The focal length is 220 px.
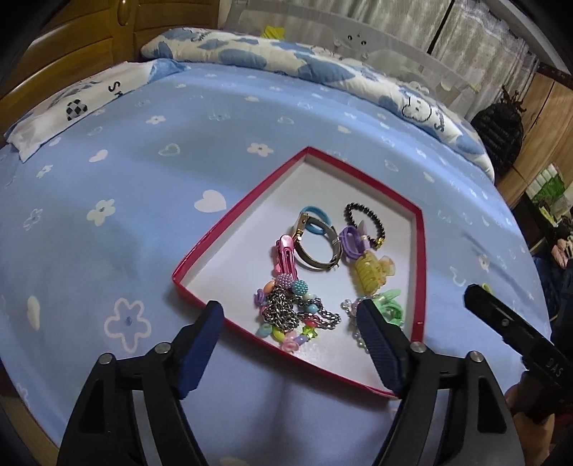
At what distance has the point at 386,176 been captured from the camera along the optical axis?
38.8cm

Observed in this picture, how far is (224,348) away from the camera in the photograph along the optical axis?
0.15 metres

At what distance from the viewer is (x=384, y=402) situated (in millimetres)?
143

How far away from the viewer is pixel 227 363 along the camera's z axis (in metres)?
0.14

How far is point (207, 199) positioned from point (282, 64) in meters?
0.85

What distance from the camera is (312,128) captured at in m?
0.43

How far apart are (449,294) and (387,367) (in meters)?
0.26

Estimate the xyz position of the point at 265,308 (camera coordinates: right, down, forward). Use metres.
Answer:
(-0.019, 0.050, 0.170)

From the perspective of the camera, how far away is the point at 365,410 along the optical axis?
0.14 meters

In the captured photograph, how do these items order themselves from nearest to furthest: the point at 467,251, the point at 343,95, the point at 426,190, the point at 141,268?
the point at 141,268 < the point at 467,251 < the point at 426,190 < the point at 343,95

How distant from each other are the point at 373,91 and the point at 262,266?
0.96 metres

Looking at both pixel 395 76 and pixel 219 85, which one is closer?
pixel 219 85

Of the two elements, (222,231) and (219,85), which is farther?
(219,85)

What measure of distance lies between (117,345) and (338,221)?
272mm

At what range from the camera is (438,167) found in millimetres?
542

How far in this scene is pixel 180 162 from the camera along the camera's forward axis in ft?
0.90

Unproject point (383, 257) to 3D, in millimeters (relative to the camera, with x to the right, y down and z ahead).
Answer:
(99, 13, 218)

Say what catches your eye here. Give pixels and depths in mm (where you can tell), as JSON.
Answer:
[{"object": "silver chain", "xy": [287, 312]}, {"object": "pink clip", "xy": [287, 256], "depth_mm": 207}, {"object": "watch", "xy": [317, 246], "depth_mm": 239}, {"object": "bead string", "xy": [287, 290]}, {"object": "black bead bracelet", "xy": [365, 222]}, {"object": "red tray", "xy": [229, 222], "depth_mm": 204}]
